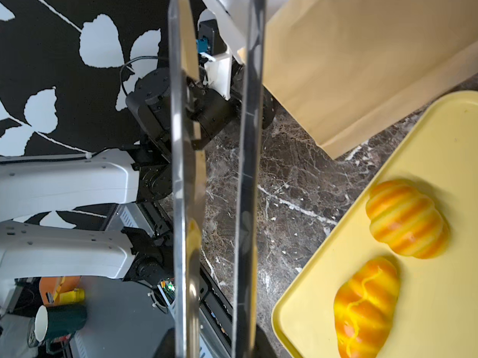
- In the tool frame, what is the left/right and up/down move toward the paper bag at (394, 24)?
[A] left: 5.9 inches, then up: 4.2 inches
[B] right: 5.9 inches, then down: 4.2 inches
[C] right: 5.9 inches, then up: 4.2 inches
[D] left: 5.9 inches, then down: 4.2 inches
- C
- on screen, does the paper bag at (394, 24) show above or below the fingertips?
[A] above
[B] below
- A
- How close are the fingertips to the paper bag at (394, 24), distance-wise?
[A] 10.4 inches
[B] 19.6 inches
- A
